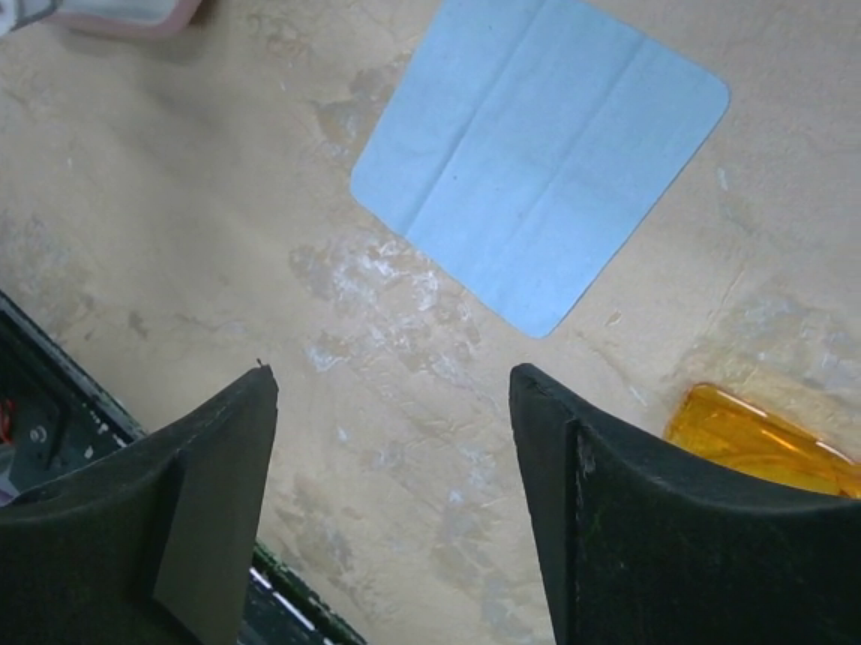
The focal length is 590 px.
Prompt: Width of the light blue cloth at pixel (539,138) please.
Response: 5.4 inches

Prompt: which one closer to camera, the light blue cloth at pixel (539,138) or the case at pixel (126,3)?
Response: The light blue cloth

